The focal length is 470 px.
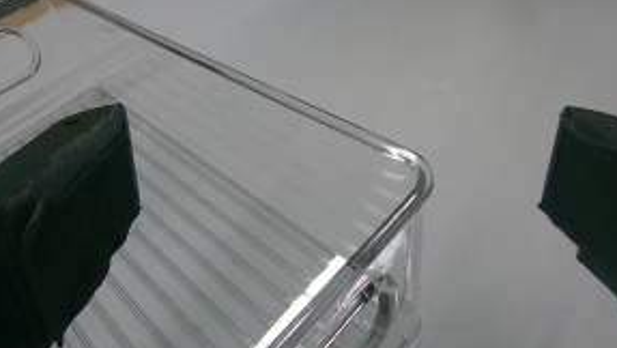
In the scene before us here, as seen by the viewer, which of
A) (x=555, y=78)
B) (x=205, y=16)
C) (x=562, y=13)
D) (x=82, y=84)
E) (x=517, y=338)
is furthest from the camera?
(x=205, y=16)

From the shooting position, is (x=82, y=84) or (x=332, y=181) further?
(x=82, y=84)

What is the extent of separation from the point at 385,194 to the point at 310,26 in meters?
0.155

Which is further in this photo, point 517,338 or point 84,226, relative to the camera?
point 517,338

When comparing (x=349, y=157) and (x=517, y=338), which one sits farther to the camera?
(x=349, y=157)

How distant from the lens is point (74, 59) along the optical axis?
0.292 metres

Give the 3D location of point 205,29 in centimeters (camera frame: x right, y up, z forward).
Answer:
(-7.4, 10.5, 32.9)

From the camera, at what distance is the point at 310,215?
7.86 inches

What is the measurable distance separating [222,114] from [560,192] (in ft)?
0.646

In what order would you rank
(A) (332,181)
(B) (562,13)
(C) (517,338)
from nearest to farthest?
(C) (517,338) < (A) (332,181) < (B) (562,13)

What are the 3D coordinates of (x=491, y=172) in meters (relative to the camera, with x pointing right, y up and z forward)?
(0.078, 0.001, 0.198)

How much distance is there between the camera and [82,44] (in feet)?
0.957

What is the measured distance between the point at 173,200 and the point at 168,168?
0.074ft

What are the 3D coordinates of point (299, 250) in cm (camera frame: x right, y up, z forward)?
(-0.3, -3.0, 18.8)

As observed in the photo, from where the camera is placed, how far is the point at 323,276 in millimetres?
176

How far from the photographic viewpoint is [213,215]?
0.680 ft

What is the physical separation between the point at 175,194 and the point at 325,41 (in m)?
0.138

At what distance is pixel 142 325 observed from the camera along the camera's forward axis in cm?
17.7

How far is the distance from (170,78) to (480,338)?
0.229 meters

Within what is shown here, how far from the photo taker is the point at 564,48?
247 mm

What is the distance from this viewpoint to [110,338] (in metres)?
0.175

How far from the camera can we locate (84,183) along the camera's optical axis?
0.253 ft
